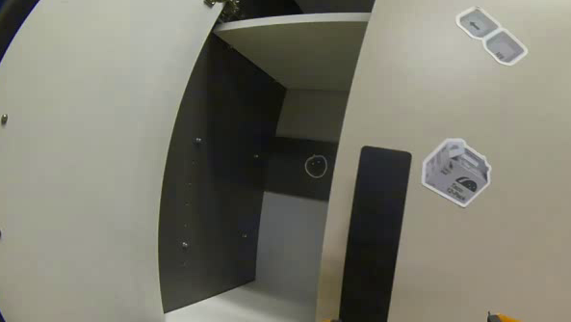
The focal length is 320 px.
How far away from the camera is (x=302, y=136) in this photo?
554mm

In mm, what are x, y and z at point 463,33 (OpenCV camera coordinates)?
(123, -115, 186)

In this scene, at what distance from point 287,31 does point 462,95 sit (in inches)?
10.11

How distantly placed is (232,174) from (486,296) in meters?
0.411

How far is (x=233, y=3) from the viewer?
0.384 metres

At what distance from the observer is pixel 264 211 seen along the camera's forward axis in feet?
1.866

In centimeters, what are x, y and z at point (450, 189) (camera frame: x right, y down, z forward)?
(10.4, 2.0, 17.4)

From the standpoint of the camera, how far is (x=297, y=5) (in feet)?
1.769

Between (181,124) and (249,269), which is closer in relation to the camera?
(181,124)

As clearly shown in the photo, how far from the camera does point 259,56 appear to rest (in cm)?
46.1

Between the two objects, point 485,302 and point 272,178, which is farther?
point 272,178

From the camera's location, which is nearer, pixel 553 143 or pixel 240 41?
pixel 553 143

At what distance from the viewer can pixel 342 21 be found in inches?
12.17

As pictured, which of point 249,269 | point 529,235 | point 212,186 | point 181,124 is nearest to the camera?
point 529,235

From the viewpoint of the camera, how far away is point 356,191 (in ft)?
0.547

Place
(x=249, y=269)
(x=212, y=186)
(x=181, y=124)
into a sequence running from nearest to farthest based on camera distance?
(x=181, y=124) → (x=212, y=186) → (x=249, y=269)

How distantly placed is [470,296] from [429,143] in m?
0.123

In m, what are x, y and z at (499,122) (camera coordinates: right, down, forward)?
(0.139, -0.032, 0.168)

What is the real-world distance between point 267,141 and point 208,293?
12.26 inches

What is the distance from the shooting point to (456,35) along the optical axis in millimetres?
188

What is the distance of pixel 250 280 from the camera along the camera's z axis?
554 mm

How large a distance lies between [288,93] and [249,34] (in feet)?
0.707

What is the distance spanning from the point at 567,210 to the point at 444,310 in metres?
0.120
